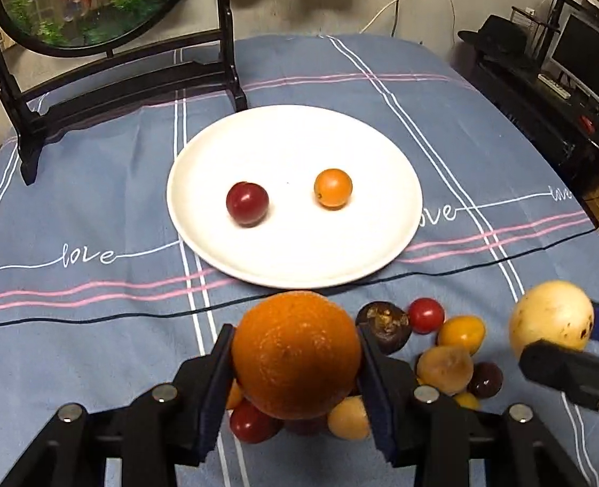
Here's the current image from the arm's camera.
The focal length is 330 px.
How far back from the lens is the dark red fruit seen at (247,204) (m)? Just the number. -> 0.286
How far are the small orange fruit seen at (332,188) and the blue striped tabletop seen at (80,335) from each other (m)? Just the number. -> 0.274
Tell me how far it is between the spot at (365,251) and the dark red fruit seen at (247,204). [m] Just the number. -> 0.115
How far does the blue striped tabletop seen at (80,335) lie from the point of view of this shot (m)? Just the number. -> 0.237
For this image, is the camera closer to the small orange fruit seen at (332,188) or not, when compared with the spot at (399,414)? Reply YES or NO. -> NO.
